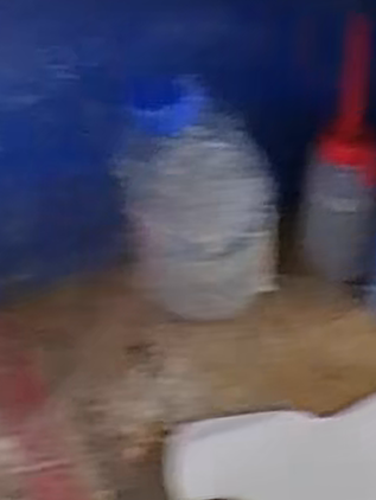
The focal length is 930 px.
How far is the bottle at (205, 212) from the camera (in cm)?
56.2
